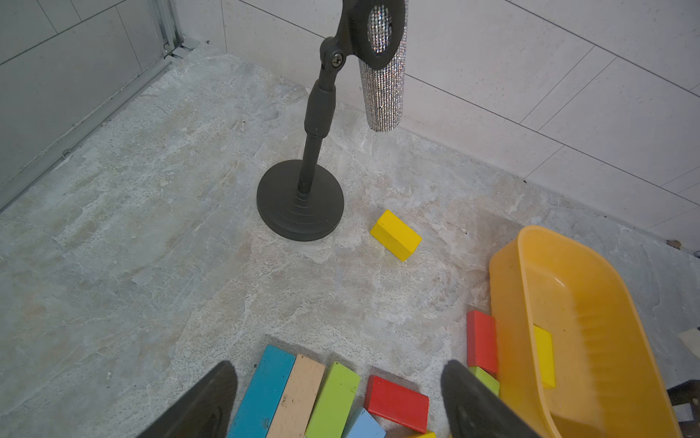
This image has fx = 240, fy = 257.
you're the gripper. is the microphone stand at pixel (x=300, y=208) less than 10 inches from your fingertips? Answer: yep
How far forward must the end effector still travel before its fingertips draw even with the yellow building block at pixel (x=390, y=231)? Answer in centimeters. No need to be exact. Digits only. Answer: 20
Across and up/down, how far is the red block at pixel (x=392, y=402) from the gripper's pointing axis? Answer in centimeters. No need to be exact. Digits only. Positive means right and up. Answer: 5, -15
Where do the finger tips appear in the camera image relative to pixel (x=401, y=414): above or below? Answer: above
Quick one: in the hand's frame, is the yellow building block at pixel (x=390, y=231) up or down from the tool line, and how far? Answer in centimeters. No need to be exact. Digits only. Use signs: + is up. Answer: -5
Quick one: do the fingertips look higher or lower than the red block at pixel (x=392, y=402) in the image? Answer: higher
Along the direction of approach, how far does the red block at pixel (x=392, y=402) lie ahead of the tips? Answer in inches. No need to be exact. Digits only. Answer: 3
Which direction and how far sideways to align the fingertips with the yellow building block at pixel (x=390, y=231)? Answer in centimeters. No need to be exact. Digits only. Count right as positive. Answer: 6
